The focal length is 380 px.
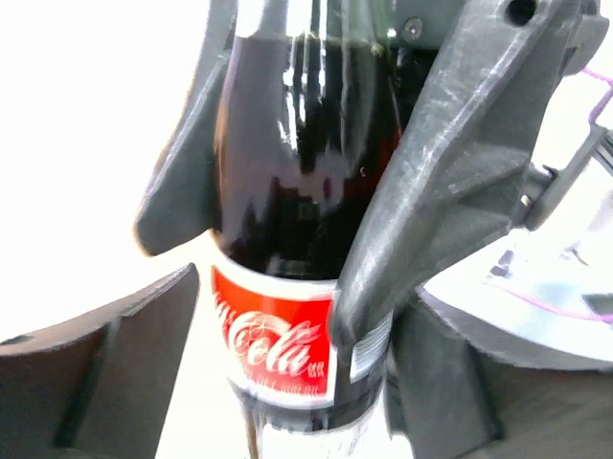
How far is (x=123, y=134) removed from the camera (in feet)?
1.945

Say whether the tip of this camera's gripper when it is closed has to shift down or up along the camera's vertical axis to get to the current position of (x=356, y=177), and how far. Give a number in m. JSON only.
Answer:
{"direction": "up", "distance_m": 0.030}

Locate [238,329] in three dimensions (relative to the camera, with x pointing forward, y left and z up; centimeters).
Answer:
(10.1, 1.8, -2.6)

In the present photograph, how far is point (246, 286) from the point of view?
95 mm

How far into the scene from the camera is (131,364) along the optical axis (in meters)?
0.095

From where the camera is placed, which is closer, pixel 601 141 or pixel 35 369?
pixel 35 369

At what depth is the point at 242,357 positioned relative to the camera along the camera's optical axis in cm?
10.4

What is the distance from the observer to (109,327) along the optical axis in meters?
0.086

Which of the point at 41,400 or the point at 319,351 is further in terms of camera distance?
the point at 319,351

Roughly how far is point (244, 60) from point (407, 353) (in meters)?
0.095

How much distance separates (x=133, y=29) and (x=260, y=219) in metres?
0.597

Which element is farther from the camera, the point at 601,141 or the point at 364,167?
the point at 601,141

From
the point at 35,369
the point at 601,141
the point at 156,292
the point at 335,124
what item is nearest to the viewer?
the point at 35,369

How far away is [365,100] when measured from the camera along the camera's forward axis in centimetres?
8.4

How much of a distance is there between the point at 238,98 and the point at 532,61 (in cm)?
6.7

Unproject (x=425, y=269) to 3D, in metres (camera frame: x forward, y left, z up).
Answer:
(0.094, -0.030, -0.009)

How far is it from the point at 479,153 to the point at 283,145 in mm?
48

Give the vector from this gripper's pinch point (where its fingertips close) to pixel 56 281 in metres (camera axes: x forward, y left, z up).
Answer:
(0.345, 0.324, -0.048)

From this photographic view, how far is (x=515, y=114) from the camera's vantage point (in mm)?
89

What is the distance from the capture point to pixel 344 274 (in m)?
0.078

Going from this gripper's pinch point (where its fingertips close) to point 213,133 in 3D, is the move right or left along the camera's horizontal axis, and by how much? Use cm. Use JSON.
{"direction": "left", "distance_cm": 2.2}

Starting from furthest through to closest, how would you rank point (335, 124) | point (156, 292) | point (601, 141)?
point (601, 141)
point (156, 292)
point (335, 124)

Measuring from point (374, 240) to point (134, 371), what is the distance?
7.2cm

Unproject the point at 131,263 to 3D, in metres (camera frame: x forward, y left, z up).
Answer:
(0.523, 0.243, -0.044)

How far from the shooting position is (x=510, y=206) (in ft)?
0.353

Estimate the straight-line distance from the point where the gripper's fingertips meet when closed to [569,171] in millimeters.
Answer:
389
